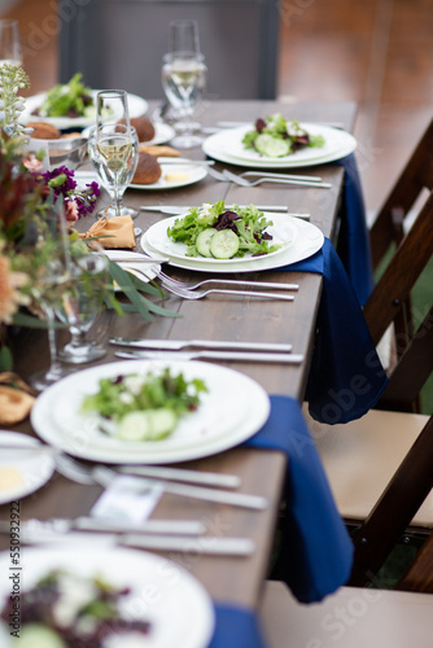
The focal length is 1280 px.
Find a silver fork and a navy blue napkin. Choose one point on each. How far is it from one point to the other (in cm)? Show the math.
Silver fork: at (166, 486), depth ≈ 135.3 cm
Navy blue napkin: at (306, 509), depth ≈ 148.5 cm
Gap across the image ≈ 16.3 cm
Depth gap = 148.5 − 135.3 = 13.2 cm
Distance = √(gap across the image² + depth gap²) = √(16.3² + 13.2²) = 21.0 cm
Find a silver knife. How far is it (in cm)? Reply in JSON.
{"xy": [151, 541], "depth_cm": 129.3}
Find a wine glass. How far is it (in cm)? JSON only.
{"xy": [52, 289], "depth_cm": 147.1}
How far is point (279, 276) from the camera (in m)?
1.89
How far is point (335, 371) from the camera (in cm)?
206.0
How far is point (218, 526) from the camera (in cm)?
131.1
